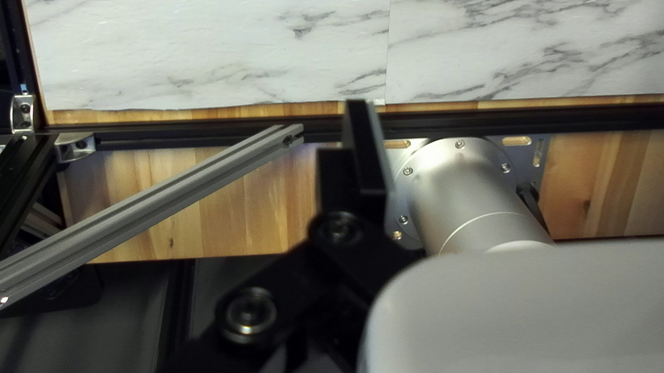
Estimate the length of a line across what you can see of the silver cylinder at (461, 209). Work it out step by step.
Actual size ≈ 9.0 cm
Edges: (418, 234), (508, 183)
Size in the image = sqrt((508 - 418)^2 + (234 - 183)^2) = 103 px
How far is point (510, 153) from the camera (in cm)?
57.9
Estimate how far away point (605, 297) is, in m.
0.070
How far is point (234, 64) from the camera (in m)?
0.525
